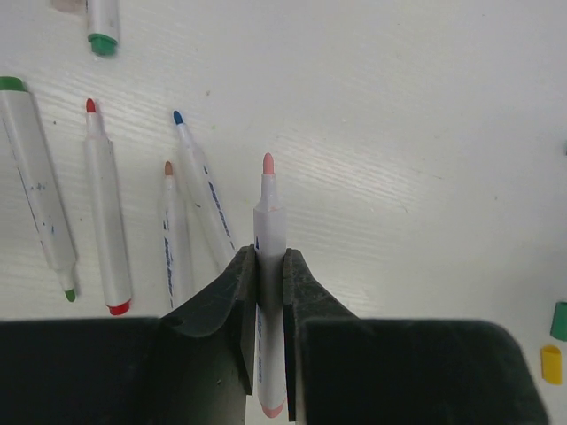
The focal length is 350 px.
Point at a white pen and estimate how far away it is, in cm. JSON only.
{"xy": [196, 172], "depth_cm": 18.7}
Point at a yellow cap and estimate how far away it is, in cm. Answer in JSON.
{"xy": [552, 374], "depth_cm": 28.9}
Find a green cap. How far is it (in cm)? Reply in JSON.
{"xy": [103, 46], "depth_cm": 16.5}
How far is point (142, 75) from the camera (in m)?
0.178
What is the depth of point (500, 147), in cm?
24.2
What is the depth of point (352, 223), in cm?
22.3
